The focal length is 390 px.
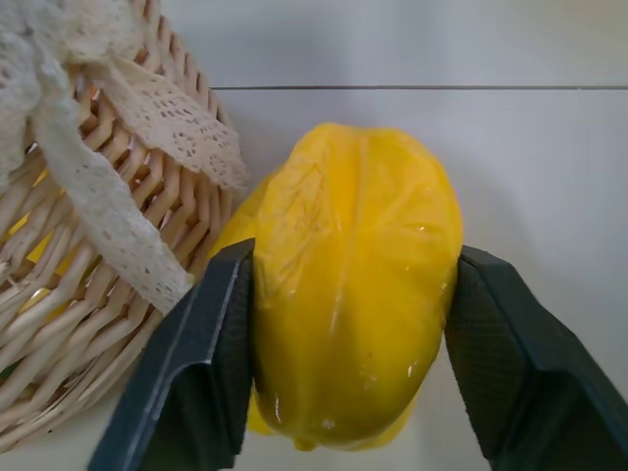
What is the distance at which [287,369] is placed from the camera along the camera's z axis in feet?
0.232

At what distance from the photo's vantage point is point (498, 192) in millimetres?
141

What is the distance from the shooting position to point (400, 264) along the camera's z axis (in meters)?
0.074

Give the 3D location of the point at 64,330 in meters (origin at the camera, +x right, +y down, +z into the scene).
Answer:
(-0.067, 0.026, 0.105)

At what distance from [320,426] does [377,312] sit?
23 mm

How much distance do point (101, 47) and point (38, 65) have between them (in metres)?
0.020

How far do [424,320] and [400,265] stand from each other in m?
0.011

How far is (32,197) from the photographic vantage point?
0.284 ft

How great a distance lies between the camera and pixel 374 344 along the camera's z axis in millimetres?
69

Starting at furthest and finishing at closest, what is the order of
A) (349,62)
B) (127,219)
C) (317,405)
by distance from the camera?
(349,62) → (127,219) → (317,405)

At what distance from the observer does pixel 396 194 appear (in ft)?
0.270

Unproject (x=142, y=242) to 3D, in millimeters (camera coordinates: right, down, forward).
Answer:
(-43, 2, 101)

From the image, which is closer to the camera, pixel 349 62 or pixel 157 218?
pixel 157 218

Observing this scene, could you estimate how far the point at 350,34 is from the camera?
0.667ft

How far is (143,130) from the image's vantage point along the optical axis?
104mm

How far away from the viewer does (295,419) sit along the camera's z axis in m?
0.071

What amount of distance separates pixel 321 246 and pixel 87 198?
0.058m

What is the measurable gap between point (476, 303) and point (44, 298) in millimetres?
103

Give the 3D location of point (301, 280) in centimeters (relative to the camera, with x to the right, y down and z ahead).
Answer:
(-0.1, 0.9, 7.3)

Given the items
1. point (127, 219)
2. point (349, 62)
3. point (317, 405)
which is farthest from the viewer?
point (349, 62)

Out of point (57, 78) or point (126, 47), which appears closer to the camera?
point (57, 78)

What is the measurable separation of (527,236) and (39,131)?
0.463 ft

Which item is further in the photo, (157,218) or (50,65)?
(157,218)
